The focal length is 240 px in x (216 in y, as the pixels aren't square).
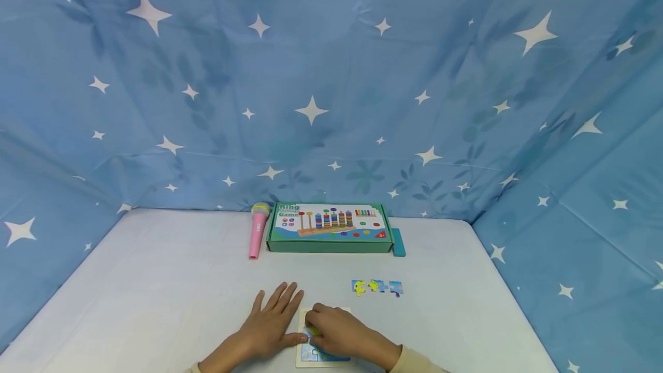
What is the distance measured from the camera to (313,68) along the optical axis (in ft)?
1.345

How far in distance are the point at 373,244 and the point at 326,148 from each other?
0.299 m

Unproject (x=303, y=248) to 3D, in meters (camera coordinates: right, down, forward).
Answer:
(-0.058, 0.170, 0.602)

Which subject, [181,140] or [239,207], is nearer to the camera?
[181,140]

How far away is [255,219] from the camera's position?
65.5 cm

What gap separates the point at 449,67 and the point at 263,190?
20.24 inches

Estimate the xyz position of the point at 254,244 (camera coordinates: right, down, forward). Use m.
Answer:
(-0.183, 0.162, 0.616)

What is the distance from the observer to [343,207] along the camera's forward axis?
691 millimetres

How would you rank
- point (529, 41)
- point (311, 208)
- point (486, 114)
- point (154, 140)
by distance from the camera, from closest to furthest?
point (529, 41)
point (486, 114)
point (154, 140)
point (311, 208)

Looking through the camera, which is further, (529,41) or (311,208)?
(311,208)

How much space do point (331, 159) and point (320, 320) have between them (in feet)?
1.210

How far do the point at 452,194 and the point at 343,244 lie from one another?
1.103ft

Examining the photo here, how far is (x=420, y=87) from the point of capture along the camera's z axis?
45.5 centimetres

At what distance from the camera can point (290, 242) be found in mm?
596

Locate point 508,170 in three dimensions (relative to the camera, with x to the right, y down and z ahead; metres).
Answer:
(0.434, -0.043, 0.585)

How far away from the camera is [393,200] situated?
697 millimetres

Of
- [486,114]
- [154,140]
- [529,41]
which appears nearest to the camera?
[529,41]

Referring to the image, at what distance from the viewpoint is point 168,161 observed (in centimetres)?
58.8

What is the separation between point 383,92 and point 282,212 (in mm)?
413

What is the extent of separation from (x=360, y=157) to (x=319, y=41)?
28.3 centimetres

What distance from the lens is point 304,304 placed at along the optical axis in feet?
1.698

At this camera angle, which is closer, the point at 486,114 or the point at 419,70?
the point at 419,70

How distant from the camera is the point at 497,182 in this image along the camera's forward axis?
0.611 m
